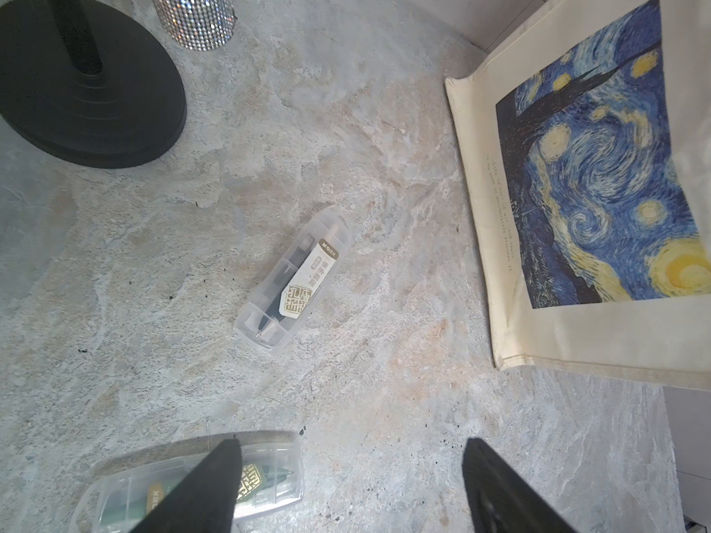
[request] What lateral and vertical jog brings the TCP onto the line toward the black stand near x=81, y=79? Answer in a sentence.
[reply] Aligning the claw with the black stand near x=81, y=79 in the end effector's frame takes 18.3 centimeters to the left and 10.8 centimeters up.
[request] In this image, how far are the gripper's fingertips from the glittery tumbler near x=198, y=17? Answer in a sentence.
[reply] From the fingertips, the distance to the glittery tumbler near x=198, y=17 comes to 19.3 centimeters.
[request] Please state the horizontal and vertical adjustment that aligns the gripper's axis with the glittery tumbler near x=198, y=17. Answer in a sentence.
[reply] To center the glittery tumbler near x=198, y=17 on the tool axis, the gripper moves 7.7 centimeters to the left and 12.8 centimeters up.
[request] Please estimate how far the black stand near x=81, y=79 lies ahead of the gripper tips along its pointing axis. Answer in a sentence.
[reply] Ignoring sideways offset, the black stand near x=81, y=79 is ahead of the fingertips along the gripper's axis by 17.4 centimeters.
